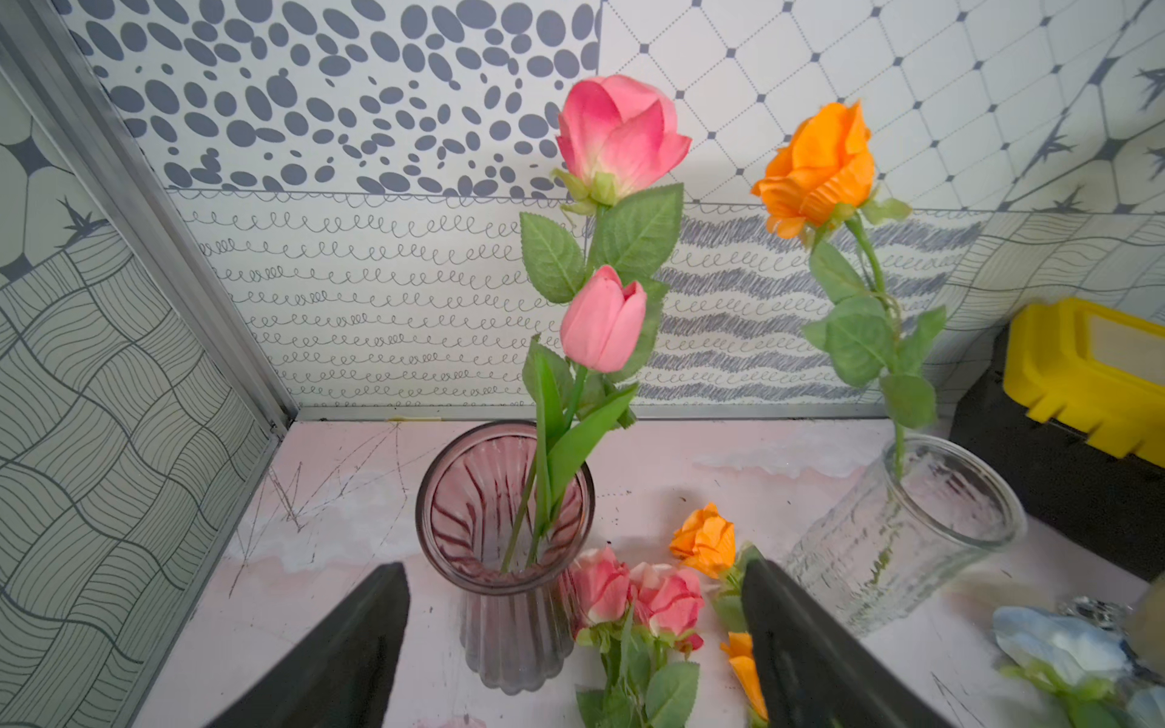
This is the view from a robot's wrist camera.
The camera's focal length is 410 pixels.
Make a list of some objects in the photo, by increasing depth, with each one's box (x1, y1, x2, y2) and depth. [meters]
1. pink tulip: [560, 266, 647, 373], 0.188 m
2. pink tulip: [558, 75, 692, 204], 0.204 m
3. orange rose: [752, 102, 875, 238], 0.220 m
4. clear glass vase: [416, 421, 595, 695], 0.266 m
5. clear glass vase: [782, 434, 1027, 636], 0.275 m
6. pink rose: [630, 563, 704, 649], 0.346 m
7. pink rose: [572, 547, 630, 627], 0.351 m
8. orange rose: [670, 504, 736, 578], 0.385 m

